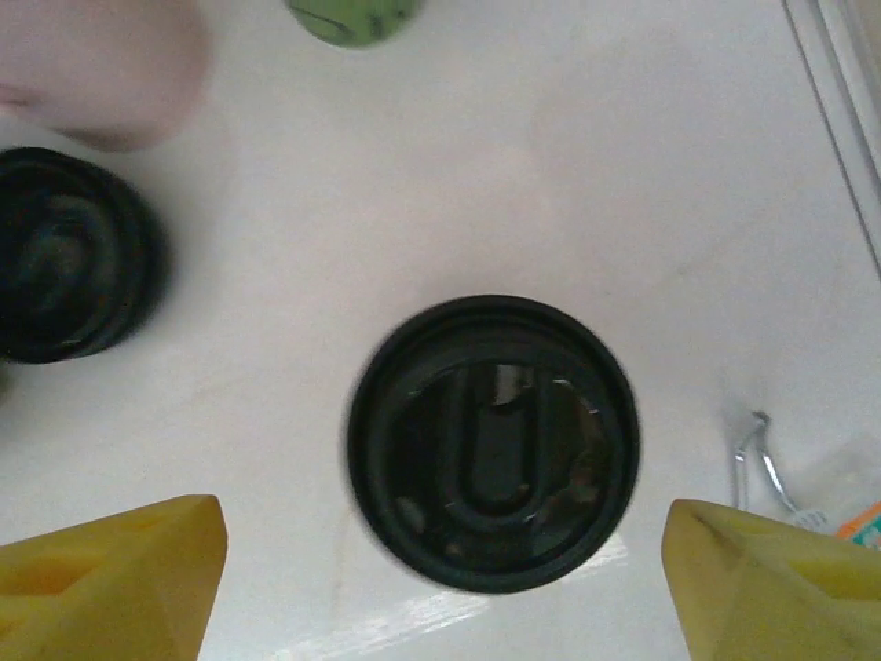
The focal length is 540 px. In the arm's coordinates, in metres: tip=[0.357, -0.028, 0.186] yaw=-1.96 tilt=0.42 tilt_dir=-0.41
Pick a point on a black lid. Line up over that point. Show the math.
Black lid: at (493, 441)
Going straight down, the gripper lands at: (442, 447)
Error right in the image ≈ 0.014 m
Error up in the image ≈ 0.002 m
Image right, in the arm's axes = (cos(yaw), sin(yaw)) = (cos(-1.96), sin(-1.96)) = (-0.379, -0.925)
Image up, in the arm's axes = (-sin(yaw), cos(yaw)) = (0.925, -0.379)
Move = error right × image right + error up × image up = 0.014 × (-0.379, -0.925) + 0.002 × (0.925, -0.379) = (-0.003, -0.014) m
Goal = tip + move = (0.357, -0.028) + (-0.003, -0.014) = (0.354, -0.042) m
Distance to move = √((-0.003)² + (-0.014)²) = 0.014 m
Lined up before the move (within 0.02 m)? 0.014 < 0.02, so yes
